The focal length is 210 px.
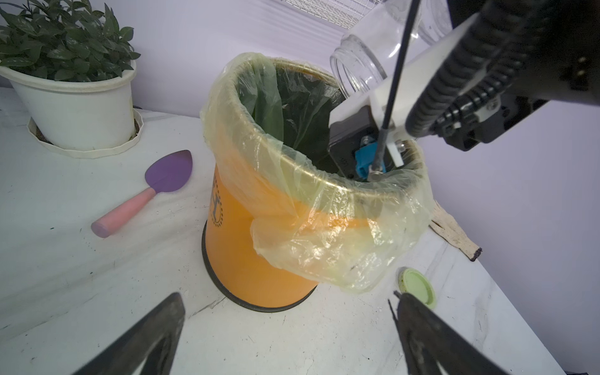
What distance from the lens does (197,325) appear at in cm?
28.7

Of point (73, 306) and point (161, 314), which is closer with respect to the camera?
point (161, 314)

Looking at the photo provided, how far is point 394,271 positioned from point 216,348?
376mm

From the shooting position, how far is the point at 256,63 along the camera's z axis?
24.1cm

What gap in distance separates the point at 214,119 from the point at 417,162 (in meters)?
0.213

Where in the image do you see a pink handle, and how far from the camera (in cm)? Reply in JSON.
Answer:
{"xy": [143, 195], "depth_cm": 35.0}

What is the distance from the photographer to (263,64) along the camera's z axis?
250 millimetres

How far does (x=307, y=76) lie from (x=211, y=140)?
0.168 metres

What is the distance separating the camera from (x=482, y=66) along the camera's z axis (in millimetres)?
70

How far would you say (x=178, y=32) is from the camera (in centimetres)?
44.0

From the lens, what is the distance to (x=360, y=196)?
0.155 m

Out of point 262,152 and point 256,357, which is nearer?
point 262,152

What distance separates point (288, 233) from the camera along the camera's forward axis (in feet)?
0.508

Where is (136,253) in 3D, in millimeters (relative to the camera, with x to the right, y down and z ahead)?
(-243, 92, 310)

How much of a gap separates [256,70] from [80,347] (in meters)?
0.354

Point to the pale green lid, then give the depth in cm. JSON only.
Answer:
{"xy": [418, 286], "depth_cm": 47.0}

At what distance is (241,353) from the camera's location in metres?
0.287

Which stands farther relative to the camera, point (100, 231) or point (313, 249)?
point (100, 231)

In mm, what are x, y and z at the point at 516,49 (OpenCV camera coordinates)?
(86, -51, 86)
